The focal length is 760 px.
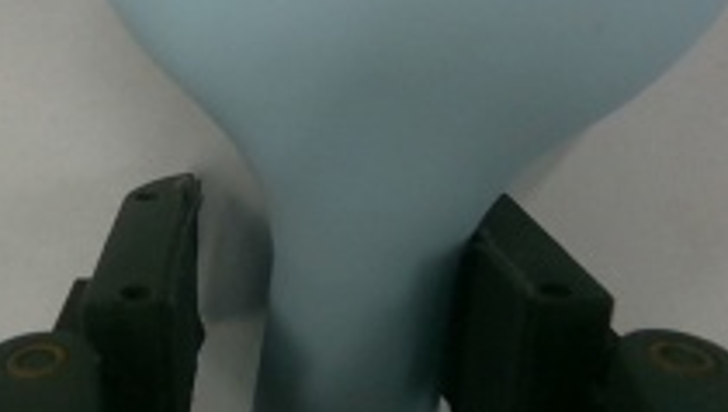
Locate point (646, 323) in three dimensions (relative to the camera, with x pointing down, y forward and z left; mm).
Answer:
(18, 124, -43)

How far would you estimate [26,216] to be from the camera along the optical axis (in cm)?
10.9

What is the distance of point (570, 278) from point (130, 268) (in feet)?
0.140

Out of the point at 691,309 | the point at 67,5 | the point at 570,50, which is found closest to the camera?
the point at 570,50

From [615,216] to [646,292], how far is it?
0.043ft

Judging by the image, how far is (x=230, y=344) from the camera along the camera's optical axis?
0.373 ft

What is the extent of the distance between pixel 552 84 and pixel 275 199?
0.094ft

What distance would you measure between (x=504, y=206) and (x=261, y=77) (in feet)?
0.113

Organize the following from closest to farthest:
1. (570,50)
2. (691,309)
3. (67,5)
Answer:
(570,50) → (67,5) → (691,309)

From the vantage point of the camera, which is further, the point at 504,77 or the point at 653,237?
the point at 653,237

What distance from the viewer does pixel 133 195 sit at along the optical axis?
0.290ft

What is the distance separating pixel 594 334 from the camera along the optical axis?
0.238ft

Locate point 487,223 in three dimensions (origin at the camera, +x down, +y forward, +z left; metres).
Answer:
(0.002, 0.085, -0.013)

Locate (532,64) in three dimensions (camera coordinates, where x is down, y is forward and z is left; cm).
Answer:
(-1.3, 7.0, -1.5)

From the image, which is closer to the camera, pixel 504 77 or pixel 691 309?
pixel 504 77

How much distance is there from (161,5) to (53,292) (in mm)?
63

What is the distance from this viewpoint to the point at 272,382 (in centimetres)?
8.6

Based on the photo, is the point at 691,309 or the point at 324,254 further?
the point at 691,309

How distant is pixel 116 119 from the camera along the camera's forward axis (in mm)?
108

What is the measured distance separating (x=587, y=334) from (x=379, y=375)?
2.3 cm

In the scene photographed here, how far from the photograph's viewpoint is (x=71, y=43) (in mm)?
105

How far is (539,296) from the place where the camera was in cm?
7.1

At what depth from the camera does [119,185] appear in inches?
4.34
